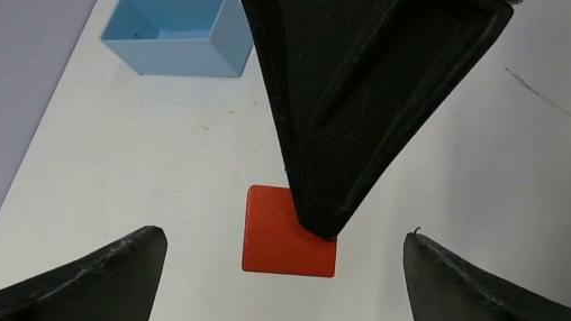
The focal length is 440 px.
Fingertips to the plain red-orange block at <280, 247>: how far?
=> about 0.8 centimetres
